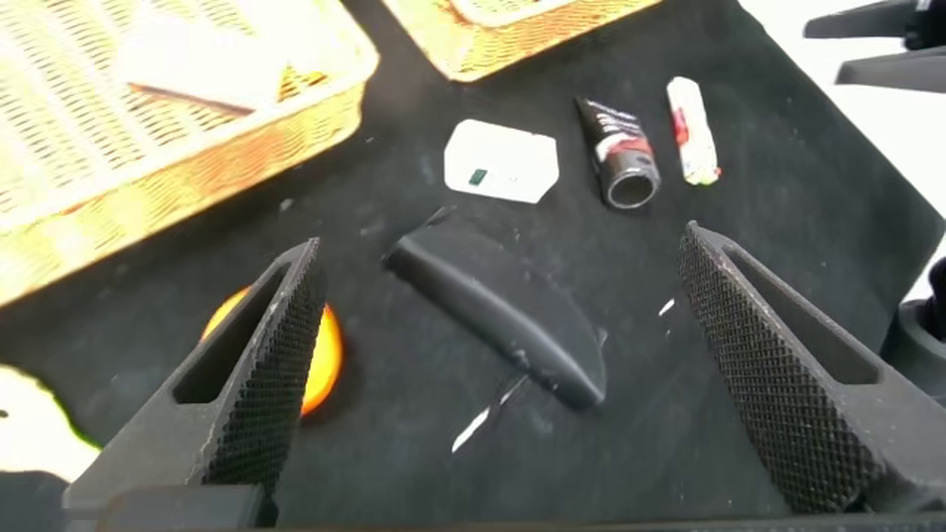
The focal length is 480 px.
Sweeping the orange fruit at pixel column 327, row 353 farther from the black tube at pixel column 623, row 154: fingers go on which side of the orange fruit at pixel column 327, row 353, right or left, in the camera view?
right
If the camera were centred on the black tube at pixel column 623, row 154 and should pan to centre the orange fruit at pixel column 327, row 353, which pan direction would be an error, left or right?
right
